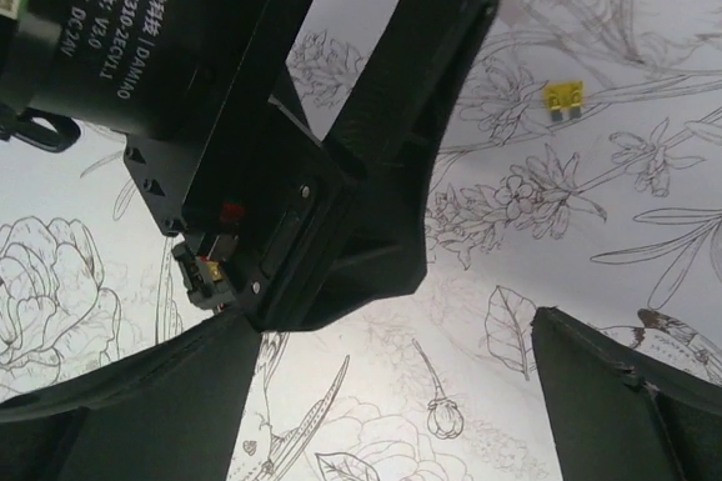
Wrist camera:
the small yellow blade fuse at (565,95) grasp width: 0.7 inches.
